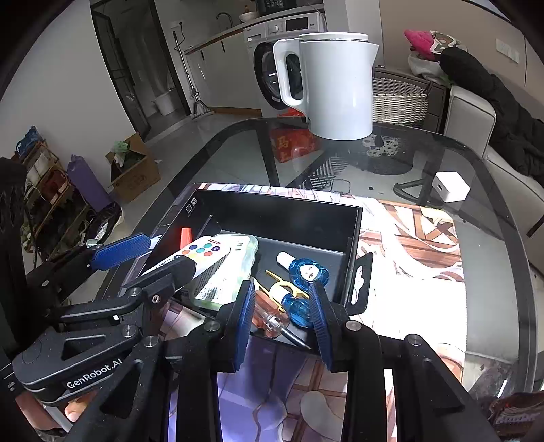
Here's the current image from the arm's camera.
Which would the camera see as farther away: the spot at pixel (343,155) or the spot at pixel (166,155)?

The spot at pixel (166,155) is further.

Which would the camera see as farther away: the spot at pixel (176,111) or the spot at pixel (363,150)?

The spot at pixel (176,111) is further.

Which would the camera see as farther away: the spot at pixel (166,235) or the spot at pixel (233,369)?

The spot at pixel (166,235) is further.

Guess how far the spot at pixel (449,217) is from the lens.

Somewhere near 22.1 cm.

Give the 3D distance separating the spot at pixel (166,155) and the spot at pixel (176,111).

167.4 cm or so.

